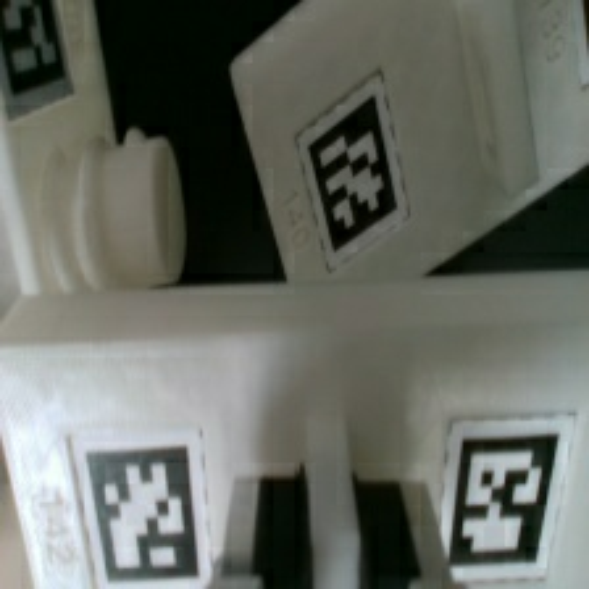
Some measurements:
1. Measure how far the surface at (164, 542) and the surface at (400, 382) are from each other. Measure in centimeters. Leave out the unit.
5.0
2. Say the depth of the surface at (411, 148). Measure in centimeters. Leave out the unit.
11.4
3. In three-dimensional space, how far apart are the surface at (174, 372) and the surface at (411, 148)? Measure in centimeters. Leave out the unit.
7.3
